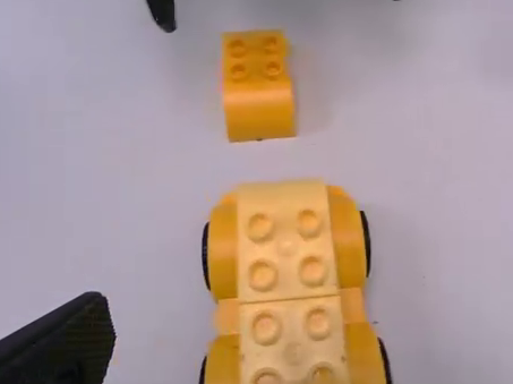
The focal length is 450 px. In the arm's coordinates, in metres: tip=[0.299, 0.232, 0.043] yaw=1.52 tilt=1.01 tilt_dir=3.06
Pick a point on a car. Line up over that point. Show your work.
Car: pixel (291, 306)
Where the gripper would land: (318, 347)
Error right in the picture: about -0.009 m
Error up in the picture: about 0.012 m
Picture right, in the arm's axes = (cos(yaw), sin(yaw)) = (cos(1.52), sin(1.52)) = (0.051, 0.999)
Picture up, in the arm's axes = (-sin(yaw), cos(yaw)) = (-0.999, 0.051)
Move = error right * picture right + error up * picture up = -0.009 * (0.051, 0.999) + 0.012 * (-0.999, 0.051) = (-0.012, -0.008) m
New position = tip + move = (0.299, 0.232) + (-0.012, -0.008) = (0.287, 0.224) m
Length of the move = sqrt((-0.012)^2 + (-0.008)^2) = 0.014 m
Lined up already (within 0.02 m)? 0.014 < 0.02, so yes
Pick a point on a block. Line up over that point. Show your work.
Block: pixel (259, 92)
Where the gripper would land: (318, 347)
Error right in the picture: about -0.026 m
Error up in the picture: about 0.110 m
Picture right, in the arm's axes = (cos(yaw), sin(yaw)) = (cos(1.52), sin(1.52)) = (0.051, 0.999)
Picture up, in the arm's axes = (-sin(yaw), cos(yaw)) = (-0.999, 0.051)
Move = error right * picture right + error up * picture up = -0.026 * (0.051, 0.999) + 0.110 * (-0.999, 0.051) = (-0.111, -0.020) m
New position = tip + move = (0.299, 0.232) + (-0.111, -0.020) = (0.188, 0.212) m
Length of the move = sqrt((-0.111)^2 + (-0.020)^2) = 0.113 m
Lined up already (within 0.02 m)? 0.113 >= 0.02, so no
